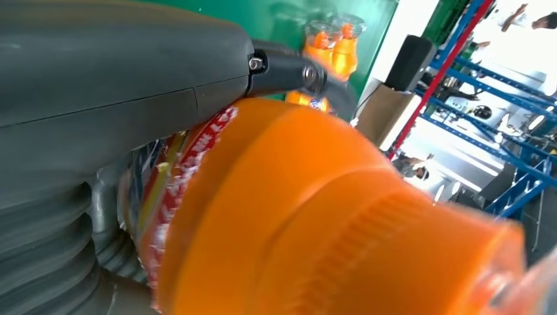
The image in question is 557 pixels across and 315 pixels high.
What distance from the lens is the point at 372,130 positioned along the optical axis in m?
1.071

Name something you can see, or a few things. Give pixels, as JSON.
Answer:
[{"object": "held bottle", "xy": [315, 216]}]
